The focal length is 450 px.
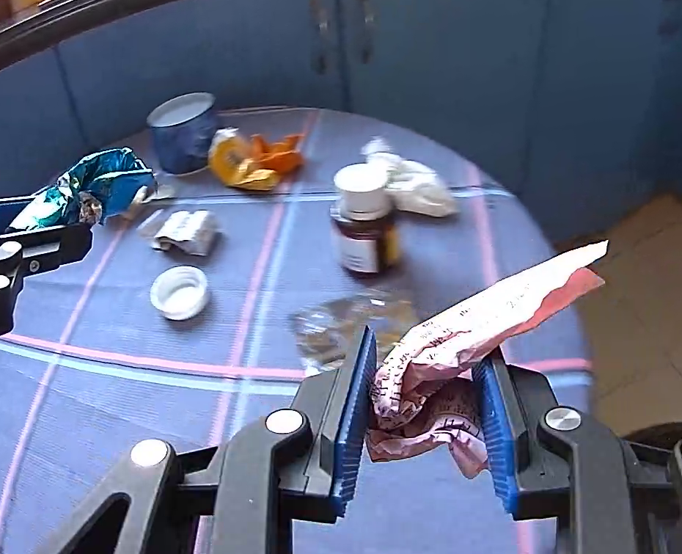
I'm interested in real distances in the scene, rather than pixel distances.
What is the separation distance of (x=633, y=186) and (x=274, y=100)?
1009mm

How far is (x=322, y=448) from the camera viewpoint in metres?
0.080

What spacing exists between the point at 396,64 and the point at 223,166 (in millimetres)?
353

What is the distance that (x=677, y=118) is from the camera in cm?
92.6

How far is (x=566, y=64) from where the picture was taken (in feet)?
2.275

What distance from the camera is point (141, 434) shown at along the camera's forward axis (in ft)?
0.787

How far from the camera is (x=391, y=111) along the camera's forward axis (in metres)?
0.658

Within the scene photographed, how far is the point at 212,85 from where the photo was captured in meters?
0.535

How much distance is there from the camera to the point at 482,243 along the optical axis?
30.8 centimetres

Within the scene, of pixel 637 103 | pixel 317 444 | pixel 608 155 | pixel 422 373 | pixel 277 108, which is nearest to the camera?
pixel 317 444

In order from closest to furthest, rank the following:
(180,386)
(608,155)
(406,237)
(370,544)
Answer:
(370,544)
(180,386)
(406,237)
(608,155)

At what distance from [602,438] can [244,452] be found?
0.208 feet

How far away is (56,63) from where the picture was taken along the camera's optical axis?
0.433 m

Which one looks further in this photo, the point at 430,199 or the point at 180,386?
the point at 430,199

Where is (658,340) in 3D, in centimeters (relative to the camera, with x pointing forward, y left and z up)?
(85.4, -72.3, -17.3)

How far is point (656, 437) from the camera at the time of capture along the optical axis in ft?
0.834

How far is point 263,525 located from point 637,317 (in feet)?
3.655

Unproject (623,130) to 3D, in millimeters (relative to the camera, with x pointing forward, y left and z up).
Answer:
(868, -659, 338)

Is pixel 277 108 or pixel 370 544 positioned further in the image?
pixel 277 108

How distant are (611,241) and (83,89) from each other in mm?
1264

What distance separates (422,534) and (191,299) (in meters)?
0.211

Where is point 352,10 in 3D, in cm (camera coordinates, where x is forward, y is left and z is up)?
(52.5, -0.3, 35.0)

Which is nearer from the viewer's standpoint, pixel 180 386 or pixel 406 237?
pixel 180 386
